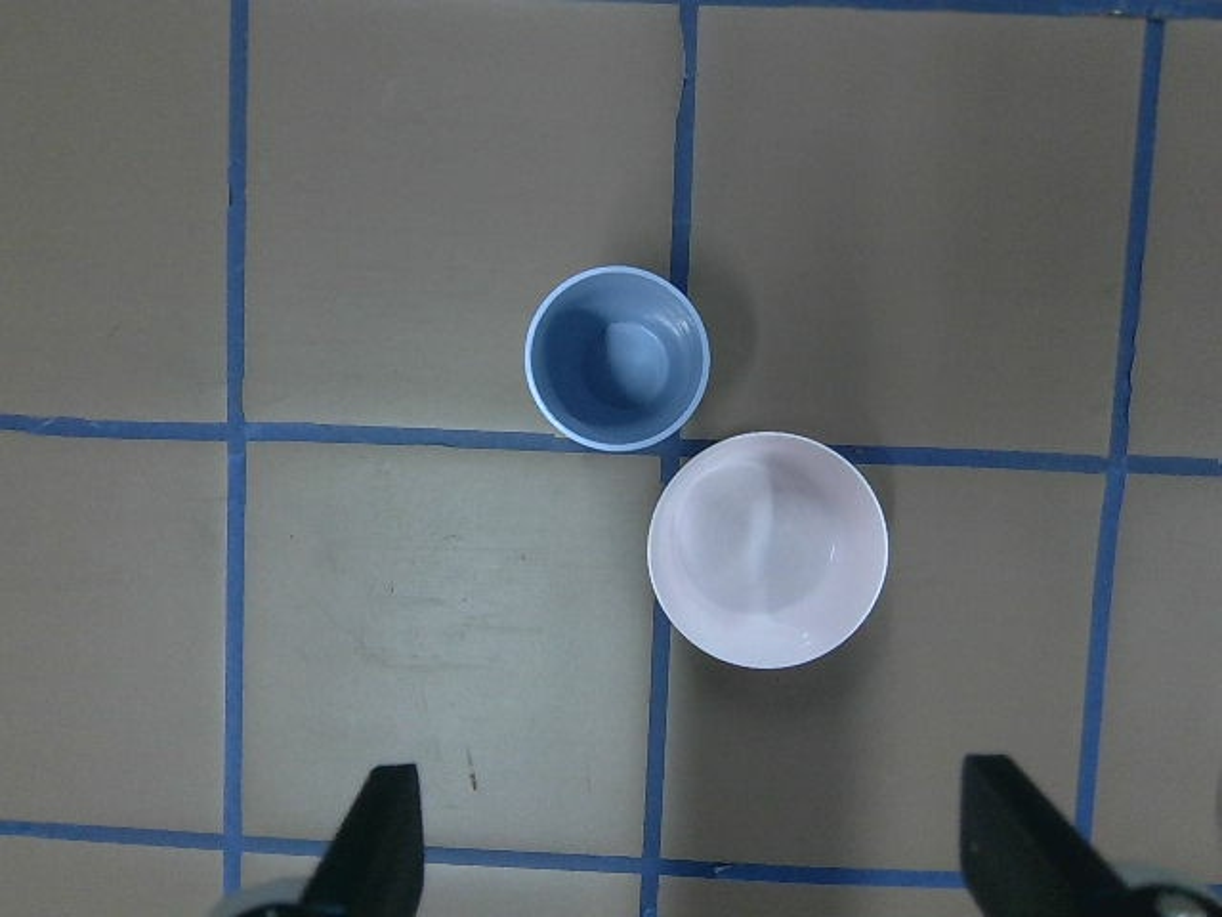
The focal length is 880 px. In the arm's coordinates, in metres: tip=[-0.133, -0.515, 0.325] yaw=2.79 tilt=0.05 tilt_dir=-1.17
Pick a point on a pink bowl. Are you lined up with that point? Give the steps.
Pink bowl: at (770, 549)
Where the gripper would land: (659, 528)
Offset right in the picture ≈ 0.061 m
Offset up in the picture ≈ -0.014 m
Picture right, in the arm's axes = (cos(yaw), sin(yaw)) = (cos(2.79), sin(2.79)) = (-0.939, 0.344)
Picture up, in the arm's axes = (-sin(yaw), cos(yaw)) = (-0.344, -0.939)
Move = offset right * picture right + offset up * picture up = 0.061 * (-0.939, 0.344) + (-0.014) * (-0.344, -0.939) = (-0.052, 0.034) m
New position = tip + move = (-0.133, -0.515) + (-0.052, 0.034) = (-0.185, -0.481) m
Distance to move = sqrt((-0.052)^2 + 0.034^2) = 0.062 m
Lined up (within 0.02 m)? 0.062 >= 0.02, so no
